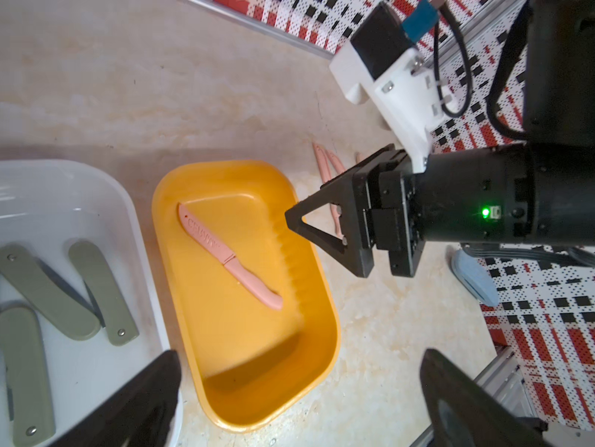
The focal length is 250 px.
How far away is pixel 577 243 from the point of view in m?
0.13

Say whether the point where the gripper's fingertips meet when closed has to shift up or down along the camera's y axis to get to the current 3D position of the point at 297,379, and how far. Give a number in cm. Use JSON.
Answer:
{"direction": "down", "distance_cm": 10.9}

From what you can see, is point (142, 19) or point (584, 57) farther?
point (142, 19)

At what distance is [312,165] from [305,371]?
300 mm

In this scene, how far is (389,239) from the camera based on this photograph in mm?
156

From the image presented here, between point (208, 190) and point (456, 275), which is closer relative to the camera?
point (208, 190)

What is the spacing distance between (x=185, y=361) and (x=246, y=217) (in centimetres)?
17.0

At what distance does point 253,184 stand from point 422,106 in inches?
9.12

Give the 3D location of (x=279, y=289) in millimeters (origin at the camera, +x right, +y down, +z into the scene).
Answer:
(-24, 84, 340)

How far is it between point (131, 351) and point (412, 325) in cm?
43.5

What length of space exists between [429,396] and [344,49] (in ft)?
0.58

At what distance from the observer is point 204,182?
11.72 inches

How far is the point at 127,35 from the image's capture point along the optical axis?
13.01 inches

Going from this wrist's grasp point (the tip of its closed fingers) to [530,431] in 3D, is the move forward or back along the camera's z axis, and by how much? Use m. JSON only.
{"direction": "back", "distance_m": 0.036}

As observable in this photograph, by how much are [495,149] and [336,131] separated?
1.282 feet

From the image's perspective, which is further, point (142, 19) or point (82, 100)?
point (142, 19)

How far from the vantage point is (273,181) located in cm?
33.1

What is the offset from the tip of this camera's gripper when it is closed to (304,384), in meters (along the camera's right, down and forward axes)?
(0.007, 0.107, 0.167)

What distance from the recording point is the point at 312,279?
324mm

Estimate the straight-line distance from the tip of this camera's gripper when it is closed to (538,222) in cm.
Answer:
13.9

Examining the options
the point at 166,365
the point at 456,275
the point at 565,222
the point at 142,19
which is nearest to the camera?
the point at 166,365

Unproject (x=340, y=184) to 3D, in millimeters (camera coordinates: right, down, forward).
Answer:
(29, -24, 167)

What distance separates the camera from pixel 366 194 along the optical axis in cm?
15.6

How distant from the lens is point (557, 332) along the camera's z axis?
55.7 cm

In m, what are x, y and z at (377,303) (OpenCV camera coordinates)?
(0.137, 0.128, 0.430)

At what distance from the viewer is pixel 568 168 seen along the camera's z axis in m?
0.12

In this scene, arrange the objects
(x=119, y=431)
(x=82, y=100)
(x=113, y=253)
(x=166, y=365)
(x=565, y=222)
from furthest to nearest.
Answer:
(x=82, y=100)
(x=113, y=253)
(x=565, y=222)
(x=166, y=365)
(x=119, y=431)
